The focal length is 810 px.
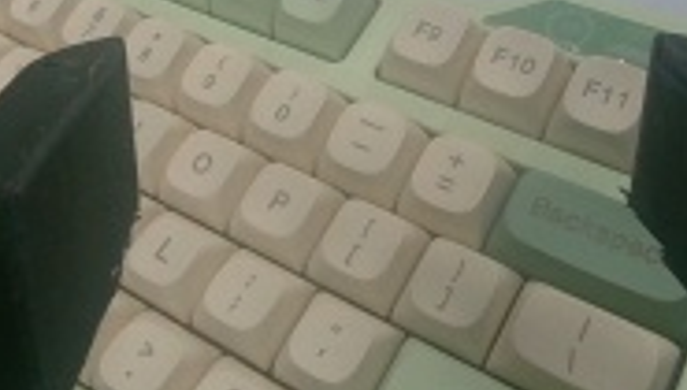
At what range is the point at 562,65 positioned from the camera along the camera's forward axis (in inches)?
6.10

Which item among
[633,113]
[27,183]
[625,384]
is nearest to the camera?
[27,183]

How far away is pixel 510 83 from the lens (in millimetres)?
152

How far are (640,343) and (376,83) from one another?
0.071 m

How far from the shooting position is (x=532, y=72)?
15.2 cm

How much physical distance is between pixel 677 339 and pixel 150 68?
114 mm

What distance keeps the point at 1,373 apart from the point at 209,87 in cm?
9.9

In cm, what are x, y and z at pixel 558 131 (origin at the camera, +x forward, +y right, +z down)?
(15.0, 4.0, -1.2)

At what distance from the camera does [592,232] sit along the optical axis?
13.6cm

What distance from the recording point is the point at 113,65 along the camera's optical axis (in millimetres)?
93

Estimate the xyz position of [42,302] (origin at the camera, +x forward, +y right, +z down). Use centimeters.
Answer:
(7.6, -2.8, 1.0)

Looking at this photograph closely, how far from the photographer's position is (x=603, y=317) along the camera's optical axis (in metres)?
0.131

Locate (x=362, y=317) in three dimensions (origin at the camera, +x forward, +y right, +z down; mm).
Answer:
(140, 3, 20)

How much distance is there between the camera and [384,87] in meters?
0.167

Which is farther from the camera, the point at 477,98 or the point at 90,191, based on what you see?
the point at 477,98

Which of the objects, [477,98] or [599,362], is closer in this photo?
[599,362]

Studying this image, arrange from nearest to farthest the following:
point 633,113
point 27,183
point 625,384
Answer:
point 27,183, point 625,384, point 633,113

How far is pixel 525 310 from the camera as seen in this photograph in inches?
5.27

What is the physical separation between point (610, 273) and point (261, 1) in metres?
0.092

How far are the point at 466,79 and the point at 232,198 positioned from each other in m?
0.051

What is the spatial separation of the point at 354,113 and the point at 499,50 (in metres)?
0.031

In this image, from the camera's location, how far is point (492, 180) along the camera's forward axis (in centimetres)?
14.4
